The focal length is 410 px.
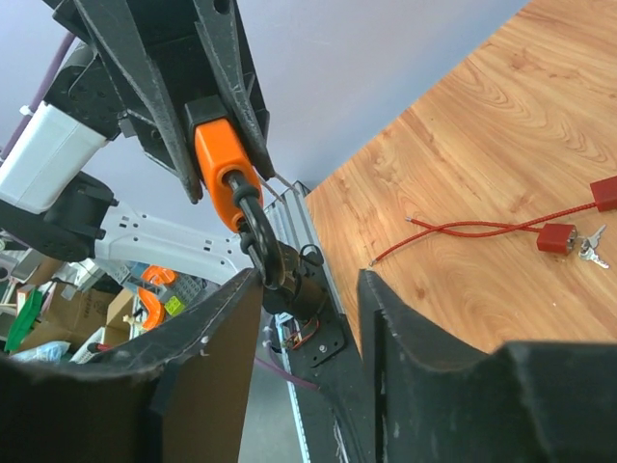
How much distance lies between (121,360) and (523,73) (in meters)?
0.697

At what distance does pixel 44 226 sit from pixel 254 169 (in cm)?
39.1

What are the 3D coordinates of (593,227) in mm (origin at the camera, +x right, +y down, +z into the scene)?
(311, -5, 438)

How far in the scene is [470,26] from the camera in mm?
733

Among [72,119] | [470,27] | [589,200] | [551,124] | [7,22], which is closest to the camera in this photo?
[72,119]

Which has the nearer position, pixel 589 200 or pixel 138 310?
pixel 589 200

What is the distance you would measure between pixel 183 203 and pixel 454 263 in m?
0.562

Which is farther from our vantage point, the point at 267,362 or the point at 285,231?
the point at 285,231

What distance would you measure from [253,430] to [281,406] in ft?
0.211

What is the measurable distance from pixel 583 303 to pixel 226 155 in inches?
16.35

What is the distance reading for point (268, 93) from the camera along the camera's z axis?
0.748 m

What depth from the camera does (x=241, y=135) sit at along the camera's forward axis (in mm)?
173

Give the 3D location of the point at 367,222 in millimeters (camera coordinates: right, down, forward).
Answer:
(99, -15, 682)

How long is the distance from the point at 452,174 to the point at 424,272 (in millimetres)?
161

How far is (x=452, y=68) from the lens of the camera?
0.778m

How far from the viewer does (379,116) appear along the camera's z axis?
0.819 metres

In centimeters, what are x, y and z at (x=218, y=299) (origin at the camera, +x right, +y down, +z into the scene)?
(-2.4, 1.8, 11.1)

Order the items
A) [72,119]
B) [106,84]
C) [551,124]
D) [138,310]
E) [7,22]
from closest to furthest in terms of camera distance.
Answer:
[106,84] < [72,119] < [551,124] < [7,22] < [138,310]

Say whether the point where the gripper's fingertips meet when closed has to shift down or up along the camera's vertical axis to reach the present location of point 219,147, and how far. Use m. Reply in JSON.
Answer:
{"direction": "up", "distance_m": 0.049}

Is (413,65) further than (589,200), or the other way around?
(413,65)

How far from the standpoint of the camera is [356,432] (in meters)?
0.507

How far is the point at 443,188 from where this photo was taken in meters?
0.606

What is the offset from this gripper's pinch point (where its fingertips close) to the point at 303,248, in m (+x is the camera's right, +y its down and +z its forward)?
(-0.007, 0.012, 0.573)

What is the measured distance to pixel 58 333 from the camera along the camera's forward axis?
2.810 meters

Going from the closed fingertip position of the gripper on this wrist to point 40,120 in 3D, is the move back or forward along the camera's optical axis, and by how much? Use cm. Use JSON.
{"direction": "forward", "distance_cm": 19.9}

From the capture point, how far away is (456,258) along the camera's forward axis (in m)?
0.535

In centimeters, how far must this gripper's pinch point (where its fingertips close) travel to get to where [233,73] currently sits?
9.5
